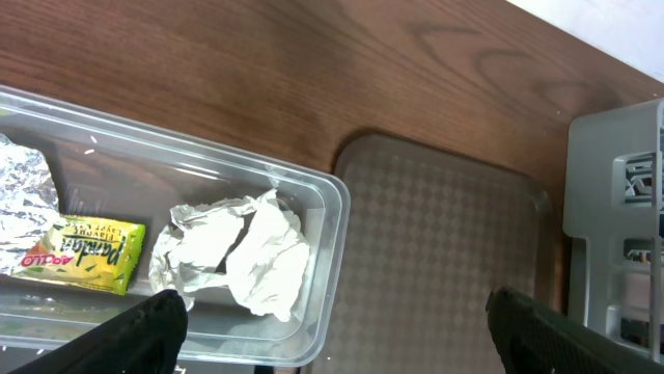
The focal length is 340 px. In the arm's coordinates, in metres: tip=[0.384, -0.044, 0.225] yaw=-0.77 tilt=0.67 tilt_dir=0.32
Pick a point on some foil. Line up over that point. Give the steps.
Foil: pixel (28, 193)
Going straight down, the gripper lands at: (249, 255)
Error right in the image ≈ -0.162 m
Error up in the image ≈ 0.046 m
Image right, in the arm's axes = (cos(yaw), sin(yaw)) = (cos(-0.77), sin(-0.77)) = (0.718, -0.696)
Image up, in the arm's axes = (-sin(yaw), cos(yaw)) = (0.696, 0.718)
Move = error right × image right + error up × image up = -0.162 × (0.718, -0.696) + 0.046 × (0.696, 0.718) = (-0.084, 0.146) m
Goal = tip + move = (0.384, -0.044) + (-0.084, 0.146) = (0.300, 0.102) m
Distance to move = √((-0.084)² + 0.146²) = 0.168 m
Lined up before moving (within 0.02 m)? 0.168 ≥ 0.02, so no
